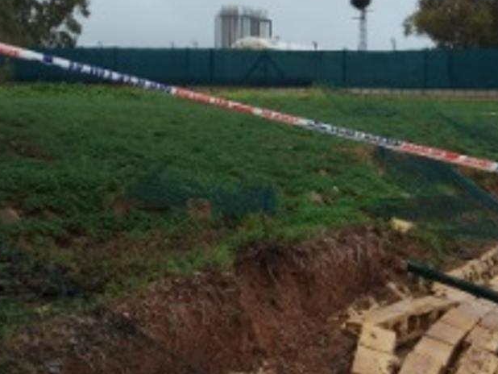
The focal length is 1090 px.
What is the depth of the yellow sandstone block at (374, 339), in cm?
688.3
